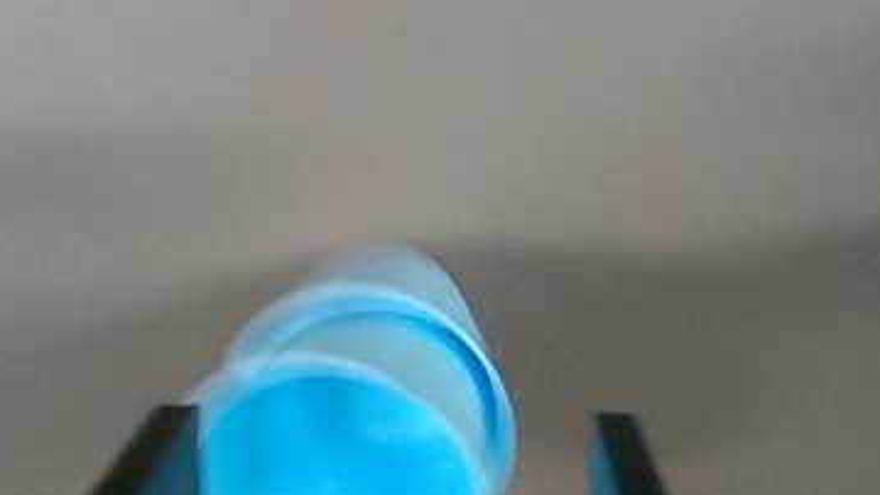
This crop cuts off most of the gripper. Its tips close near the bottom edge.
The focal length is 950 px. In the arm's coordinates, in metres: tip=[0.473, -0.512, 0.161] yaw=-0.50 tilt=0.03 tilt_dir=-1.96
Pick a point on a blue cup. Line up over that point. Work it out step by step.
Blue cup: at (354, 483)
Going straight down, the gripper lands at: (408, 368)
Error right in the image ≈ -0.012 m
Error up in the image ≈ -0.020 m
Image right, in the arm's axes = (cos(yaw), sin(yaw)) = (cos(-0.50), sin(-0.50)) = (0.878, -0.479)
Image up, in the arm's axes = (-sin(yaw), cos(yaw)) = (0.479, 0.878)
Move = error right × image right + error up × image up = -0.012 × (0.878, -0.479) + (-0.020) × (0.479, 0.878) = (-0.020, -0.012) m
New position = tip + move = (0.473, -0.512) + (-0.020, -0.012) = (0.453, -0.524) m
Length of the move = √((-0.020)² + (-0.012)²) = 0.023 m
Lined up already (within 0.02 m)? 0.023 ≥ 0.02, so no
